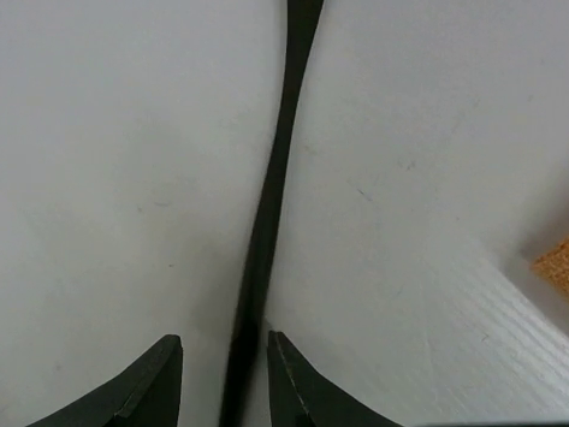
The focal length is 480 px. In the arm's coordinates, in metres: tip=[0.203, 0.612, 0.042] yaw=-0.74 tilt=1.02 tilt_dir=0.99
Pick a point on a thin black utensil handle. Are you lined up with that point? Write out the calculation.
Thin black utensil handle: pixel (253, 306)
Spot straight below the gripper: (228, 344)
Error right in the image ≈ 0.009 m
Error up in the image ≈ 0.012 m
Image right, in the arm's axes = (cos(yaw), sin(yaw)) = (cos(-0.74), sin(-0.74)) = (0.738, -0.674)
Image up, in the arm's axes = (-sin(yaw), cos(yaw)) = (0.674, 0.738)
Move = error right · image right + error up · image up = 0.009 · (0.738, -0.674) + 0.012 · (0.674, 0.738) = (0.015, 0.003) m
Target = tip + move = (0.203, 0.612) + (0.015, 0.003) = (0.218, 0.615) m
Distance to move = √(0.015² + 0.003²) = 0.015 m
Lined up (within 0.02 m)? 0.015 < 0.02, so yes
